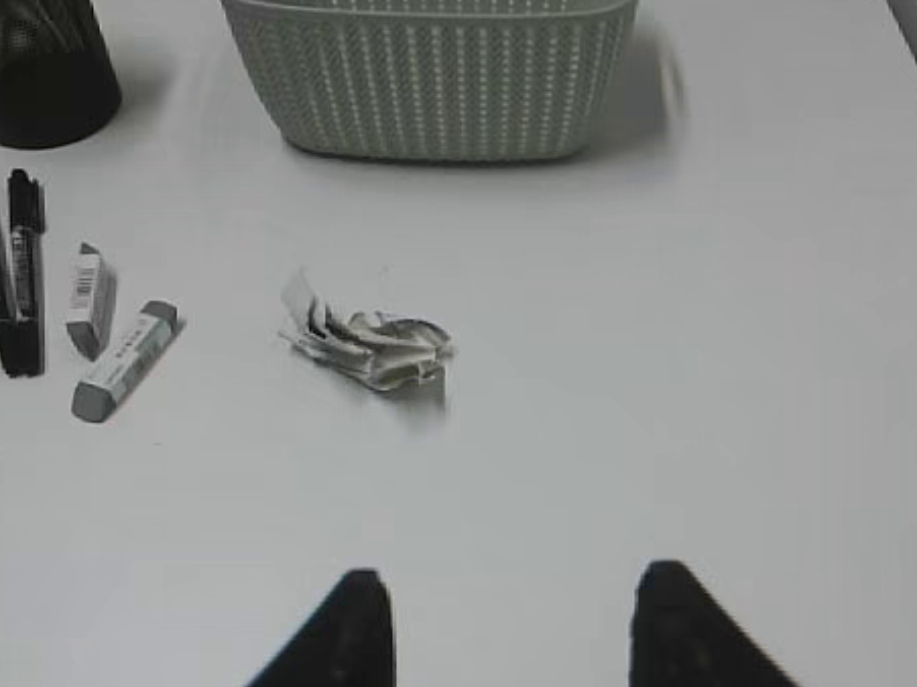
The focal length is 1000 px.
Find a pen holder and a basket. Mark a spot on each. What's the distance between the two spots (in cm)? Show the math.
Pen holder: pixel (25, 49), depth ≈ 49.0 cm
Basket: pixel (391, 74), depth ≈ 47.1 cm
Gap in the image plane ≈ 18.1 cm
Depth gap = 49.0 - 47.1 = 1.9 cm
Straight-line distance = √(gap in the image plane² + depth gap²) = √(18.1² + 1.9²) = 18.2 cm
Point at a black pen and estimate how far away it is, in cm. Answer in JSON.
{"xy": [25, 192], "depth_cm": 49.0}
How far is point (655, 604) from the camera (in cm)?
10.7
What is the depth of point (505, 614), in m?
0.36
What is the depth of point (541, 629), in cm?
36.0
